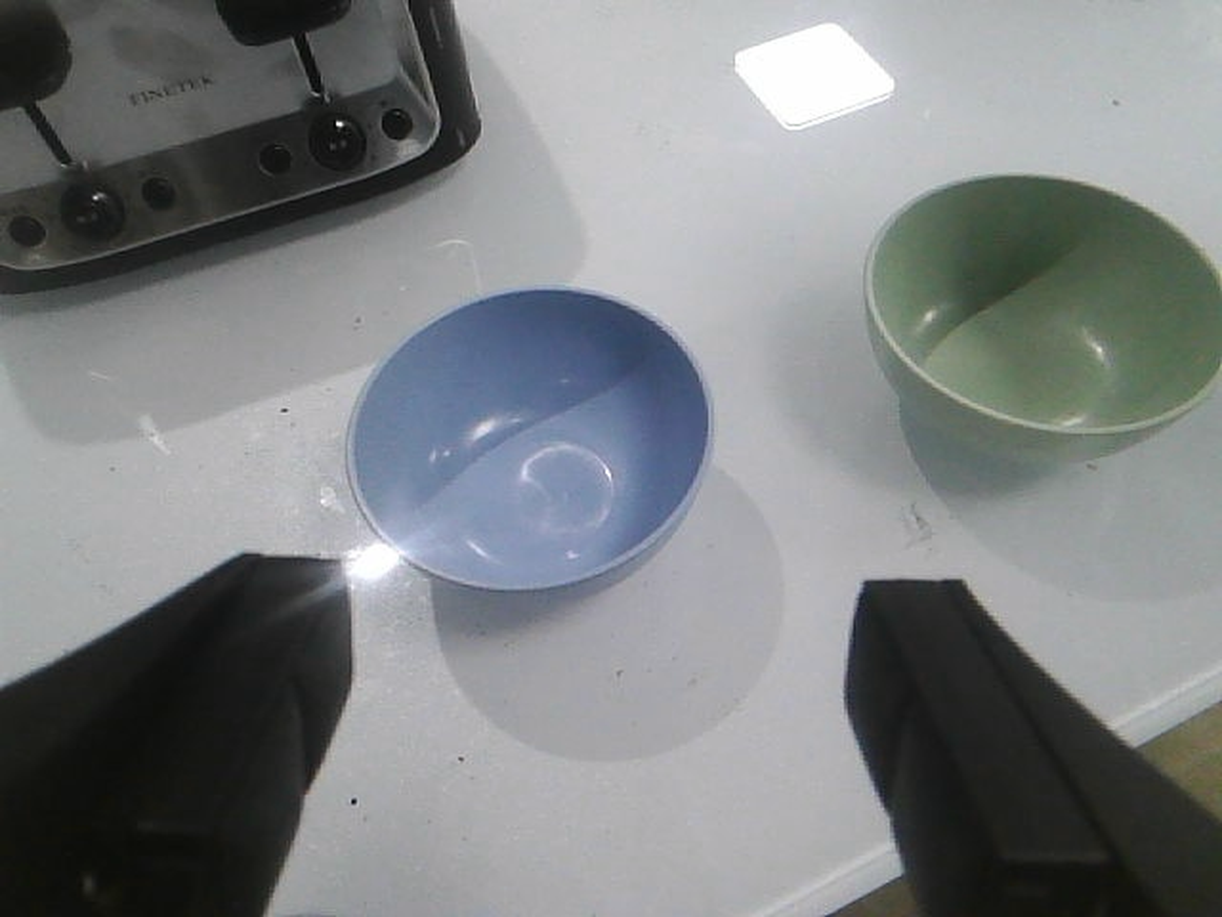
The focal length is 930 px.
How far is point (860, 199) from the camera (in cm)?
47.5
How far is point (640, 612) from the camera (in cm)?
35.6
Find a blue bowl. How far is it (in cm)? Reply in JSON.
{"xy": [531, 434], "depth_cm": 39.8}
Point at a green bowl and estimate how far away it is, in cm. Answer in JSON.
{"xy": [1045, 316], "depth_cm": 41.1}
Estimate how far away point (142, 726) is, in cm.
7.9
